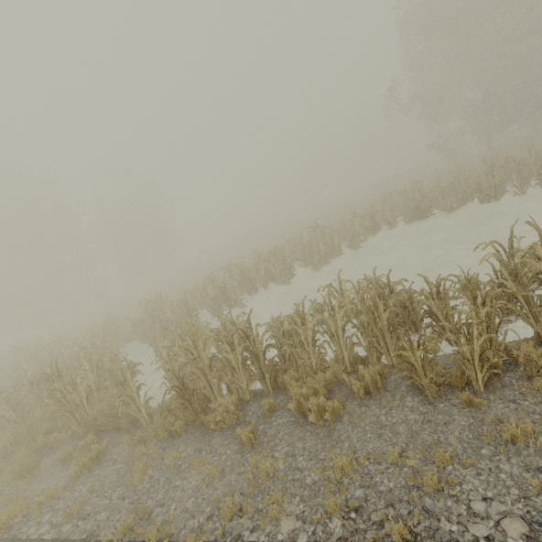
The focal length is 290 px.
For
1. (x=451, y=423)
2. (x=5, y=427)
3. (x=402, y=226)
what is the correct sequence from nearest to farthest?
(x=451, y=423), (x=5, y=427), (x=402, y=226)

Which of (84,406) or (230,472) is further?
(84,406)

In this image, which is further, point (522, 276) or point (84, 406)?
point (84, 406)

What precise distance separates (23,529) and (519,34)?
3435 centimetres

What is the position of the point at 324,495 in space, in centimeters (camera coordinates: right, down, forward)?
(69, 288, 366)

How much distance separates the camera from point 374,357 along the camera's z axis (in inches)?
241

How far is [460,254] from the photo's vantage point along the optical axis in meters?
11.2

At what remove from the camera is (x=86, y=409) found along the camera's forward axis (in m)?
7.86

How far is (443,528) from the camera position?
2.81m

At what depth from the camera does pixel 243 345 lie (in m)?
6.24

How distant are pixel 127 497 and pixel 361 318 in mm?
5306

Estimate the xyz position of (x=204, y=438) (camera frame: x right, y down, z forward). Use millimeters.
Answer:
(-1295, 3291, 5704)

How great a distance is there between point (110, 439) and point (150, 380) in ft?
12.8

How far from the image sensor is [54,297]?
3483 cm

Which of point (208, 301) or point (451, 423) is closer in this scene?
point (451, 423)

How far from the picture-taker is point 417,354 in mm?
4167

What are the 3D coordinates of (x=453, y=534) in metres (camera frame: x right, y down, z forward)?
(1.79, 2.58, 2.75)

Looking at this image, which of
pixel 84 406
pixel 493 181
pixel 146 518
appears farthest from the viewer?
pixel 493 181

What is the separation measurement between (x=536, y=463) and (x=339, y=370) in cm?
310

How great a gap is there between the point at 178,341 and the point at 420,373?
757cm
